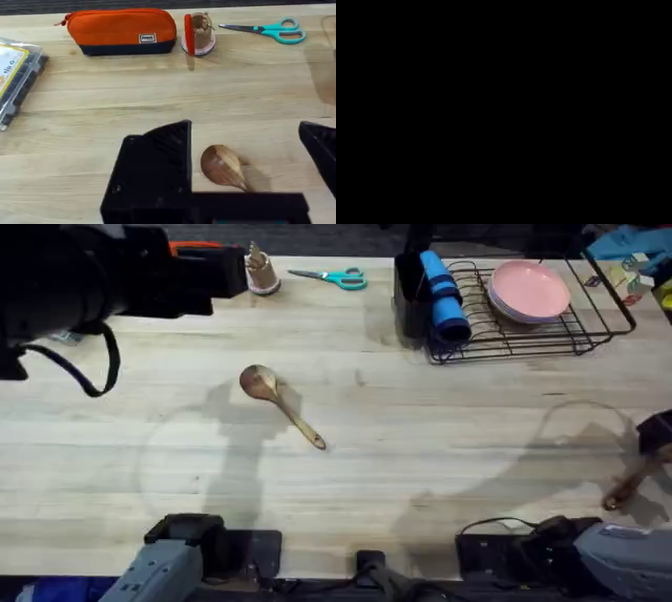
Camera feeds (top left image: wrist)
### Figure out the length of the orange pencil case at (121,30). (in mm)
231

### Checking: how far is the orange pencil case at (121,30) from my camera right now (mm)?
517

